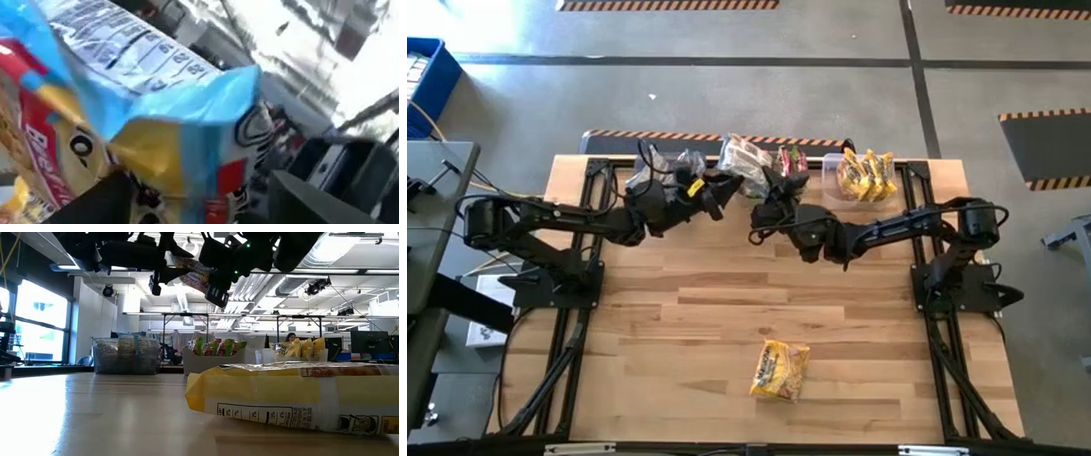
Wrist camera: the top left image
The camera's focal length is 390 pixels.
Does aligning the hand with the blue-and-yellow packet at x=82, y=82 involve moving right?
Nope
